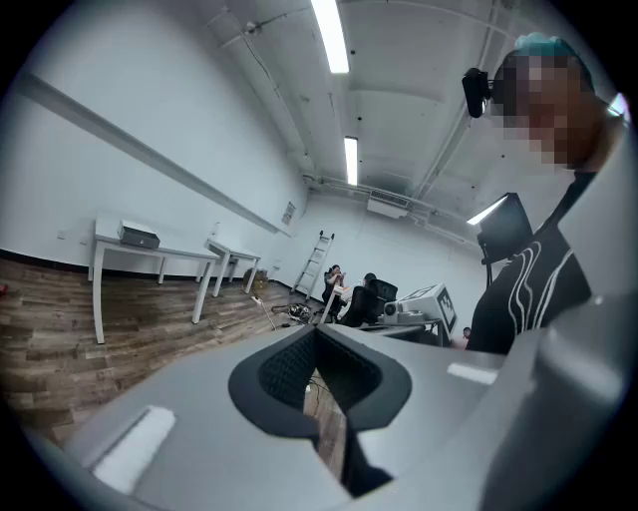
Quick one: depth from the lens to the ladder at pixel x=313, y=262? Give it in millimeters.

4049 millimeters or so.

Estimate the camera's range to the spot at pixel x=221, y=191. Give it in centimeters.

Roughly 183 centimeters.

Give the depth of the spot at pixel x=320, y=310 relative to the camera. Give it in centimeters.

309 centimeters.

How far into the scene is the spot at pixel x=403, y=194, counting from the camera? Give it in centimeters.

Approximately 326 centimeters.

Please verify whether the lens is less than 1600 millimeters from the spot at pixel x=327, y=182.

No.

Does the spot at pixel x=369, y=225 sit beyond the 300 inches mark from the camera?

No.

